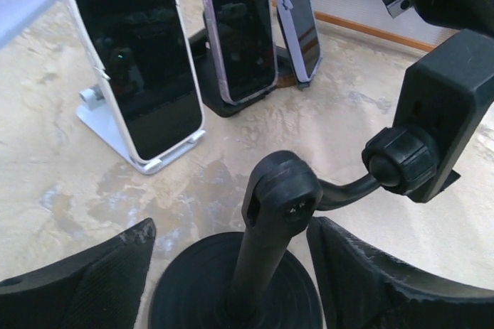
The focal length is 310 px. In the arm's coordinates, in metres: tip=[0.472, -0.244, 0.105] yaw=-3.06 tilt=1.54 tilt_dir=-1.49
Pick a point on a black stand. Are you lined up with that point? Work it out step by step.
Black stand: at (235, 294)
Spot straight below the gripper: (231, 283)
Error right in the picture: about 0.001 m
Error up in the picture: about -0.020 m
Picture right, in the arm's axes = (cos(yaw), sin(yaw)) = (cos(-3.06), sin(-3.06)) = (-0.997, -0.082)
Picture up, in the arm's axes = (-sin(yaw), cos(yaw)) = (0.082, -0.997)
Move = error right * picture right + error up * picture up = 0.001 * (-0.997, -0.082) + (-0.020) * (0.082, -0.997) = (-0.003, 0.020) m
Target = tip + move = (0.472, -0.244) + (-0.003, 0.020) = (0.469, -0.224) m
Length of the move = sqrt((-0.003)^2 + 0.020^2) = 0.02022 m
Lined up (within 0.02 m)? 0.02022 >= 0.02, so no
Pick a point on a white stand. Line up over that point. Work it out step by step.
White stand: at (95, 115)
Spot straight below the gripper: (231, 283)
Error right in the picture: about -0.137 m
Error up in the picture: about 0.153 m
Picture right, in the arm's axes = (cos(yaw), sin(yaw)) = (cos(-3.06), sin(-3.06)) = (-0.997, -0.082)
Picture up, in the arm's axes = (-sin(yaw), cos(yaw)) = (0.082, -0.997)
Move = error right * picture right + error up * picture up = -0.137 * (-0.997, -0.082) + 0.153 * (0.082, -0.997) = (0.149, -0.141) m
Target = tip + move = (0.472, -0.244) + (0.149, -0.141) = (0.621, -0.385) m
Length of the move = sqrt(0.149^2 + (-0.141)^2) = 0.205 m
Already lined up (within 0.02 m)? 0.205 >= 0.02, so no
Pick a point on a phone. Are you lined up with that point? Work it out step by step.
Phone: at (237, 18)
Spot straight below the gripper: (231, 283)
Error right in the picture: about -0.008 m
Error up in the picture: about 0.209 m
Picture right, in the arm's axes = (cos(yaw), sin(yaw)) = (cos(-3.06), sin(-3.06)) = (-0.997, -0.082)
Picture up, in the arm's axes = (-sin(yaw), cos(yaw)) = (0.082, -0.997)
Move = error right * picture right + error up * picture up = -0.008 * (-0.997, -0.082) + 0.209 * (0.082, -0.997) = (0.025, -0.208) m
Target = tip + move = (0.472, -0.244) + (0.025, -0.208) = (0.497, -0.452) m
Length of the move = sqrt(0.025^2 + (-0.208)^2) = 0.209 m
Lined up (within 0.02 m)? 0.209 >= 0.02, so no
